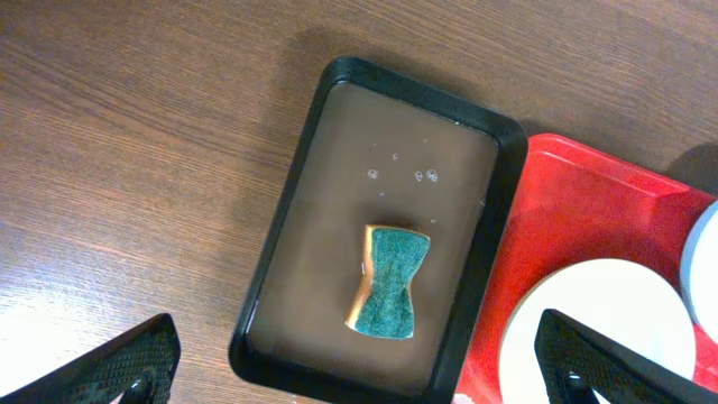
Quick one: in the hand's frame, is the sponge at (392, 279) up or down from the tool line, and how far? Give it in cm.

Go 11.8 cm down.

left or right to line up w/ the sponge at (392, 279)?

Right, I think.

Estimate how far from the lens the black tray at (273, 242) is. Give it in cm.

30.7 cm.

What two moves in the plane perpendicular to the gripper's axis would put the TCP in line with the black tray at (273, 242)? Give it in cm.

Shift 7.4 cm left and 9.3 cm down.

